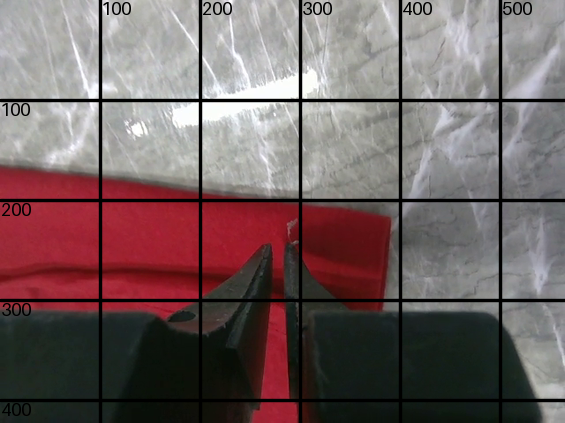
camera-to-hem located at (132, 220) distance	20 cm.
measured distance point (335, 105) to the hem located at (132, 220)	13 cm.
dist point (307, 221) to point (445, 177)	6 cm.
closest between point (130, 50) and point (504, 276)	Point (504, 276).
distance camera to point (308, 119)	14 cm.
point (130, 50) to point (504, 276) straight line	19 cm.
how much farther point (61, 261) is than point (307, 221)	9 cm.
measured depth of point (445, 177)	13 cm.
